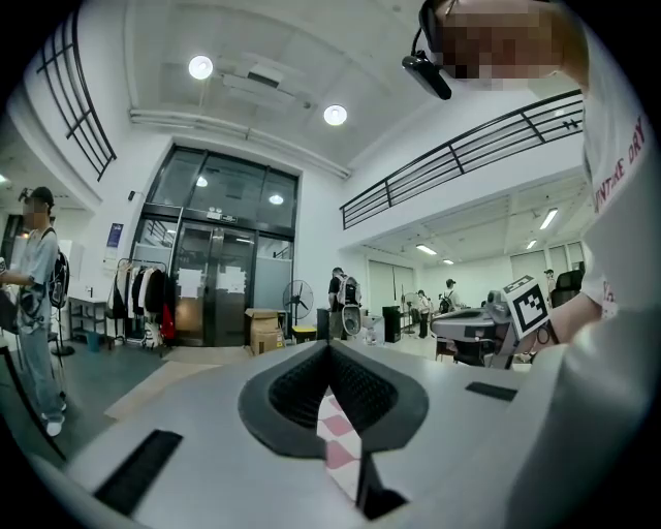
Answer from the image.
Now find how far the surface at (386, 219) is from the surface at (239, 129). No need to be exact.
13 feet.

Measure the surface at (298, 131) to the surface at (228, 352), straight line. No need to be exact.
18 feet.

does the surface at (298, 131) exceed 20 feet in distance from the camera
Nope.

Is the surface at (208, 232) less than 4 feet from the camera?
Nope.

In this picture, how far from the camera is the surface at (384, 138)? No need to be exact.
11 feet.

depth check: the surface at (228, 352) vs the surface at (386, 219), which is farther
The surface at (386, 219).

